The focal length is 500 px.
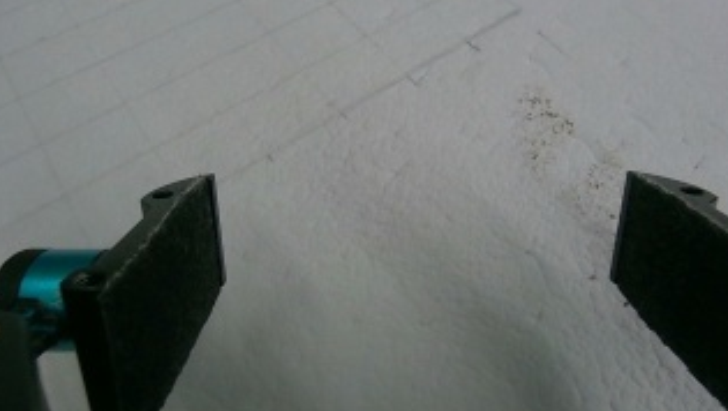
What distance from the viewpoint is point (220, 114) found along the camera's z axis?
0.14 m

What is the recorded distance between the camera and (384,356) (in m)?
0.11

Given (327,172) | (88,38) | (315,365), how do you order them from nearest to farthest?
(315,365) → (327,172) → (88,38)

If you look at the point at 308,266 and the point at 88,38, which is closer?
the point at 308,266

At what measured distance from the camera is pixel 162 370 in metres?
0.07

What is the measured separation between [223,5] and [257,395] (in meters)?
0.12

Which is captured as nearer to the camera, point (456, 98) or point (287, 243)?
point (287, 243)

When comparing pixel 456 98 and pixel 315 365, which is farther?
pixel 456 98

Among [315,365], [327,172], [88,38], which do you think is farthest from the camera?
[88,38]

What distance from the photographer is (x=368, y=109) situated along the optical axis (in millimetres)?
140

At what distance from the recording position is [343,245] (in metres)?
0.12

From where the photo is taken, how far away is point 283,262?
11.9 cm

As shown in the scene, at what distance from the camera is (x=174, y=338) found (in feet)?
0.25

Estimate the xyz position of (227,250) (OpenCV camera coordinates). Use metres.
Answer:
(-0.032, 0.011, 0.120)

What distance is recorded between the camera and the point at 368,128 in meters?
0.14

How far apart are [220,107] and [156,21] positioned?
0.143 ft

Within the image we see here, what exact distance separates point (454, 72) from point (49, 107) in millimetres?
117

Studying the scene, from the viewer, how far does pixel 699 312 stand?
7.8cm

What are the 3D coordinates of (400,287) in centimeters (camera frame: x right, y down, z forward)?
(0.8, 1.9, 11.6)

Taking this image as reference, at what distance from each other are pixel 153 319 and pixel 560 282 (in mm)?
88

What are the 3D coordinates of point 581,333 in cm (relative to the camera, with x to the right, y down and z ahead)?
(4.8, 2.8, 11.1)

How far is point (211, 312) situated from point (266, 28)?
93mm

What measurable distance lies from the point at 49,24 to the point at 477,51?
0.445 ft
